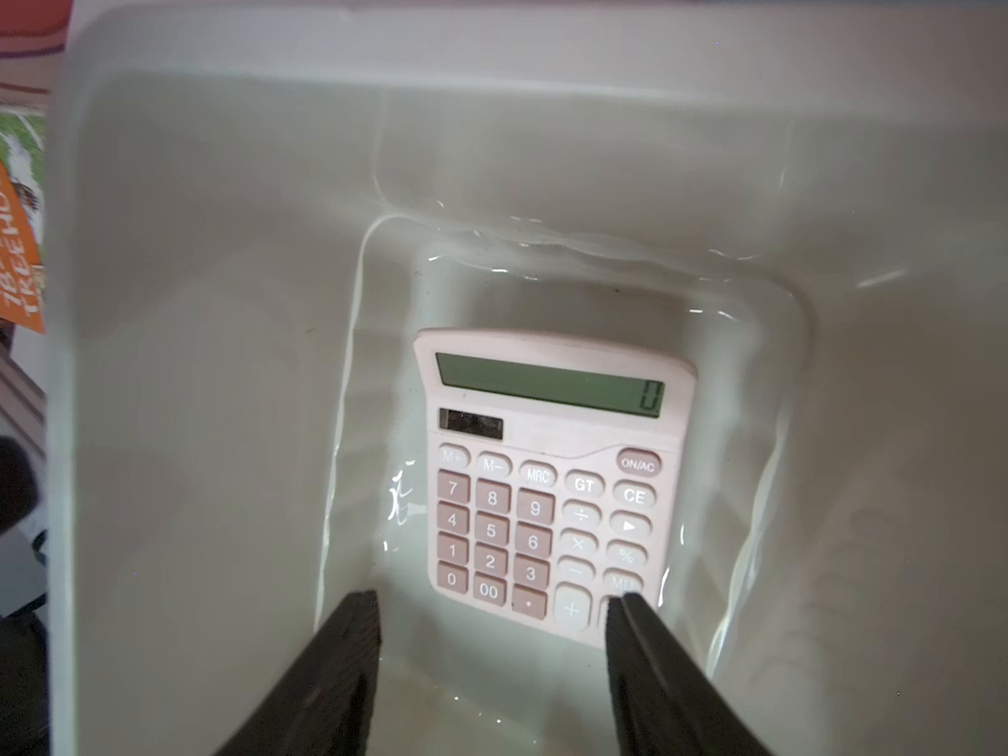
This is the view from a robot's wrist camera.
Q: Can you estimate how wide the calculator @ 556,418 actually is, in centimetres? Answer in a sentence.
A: A gripper closing on the calculator @ 556,418 needs an opening of about 11.4 centimetres.
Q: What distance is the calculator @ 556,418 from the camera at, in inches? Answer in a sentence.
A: Along the camera's viewing axis, the calculator @ 556,418 is 7.1 inches out.
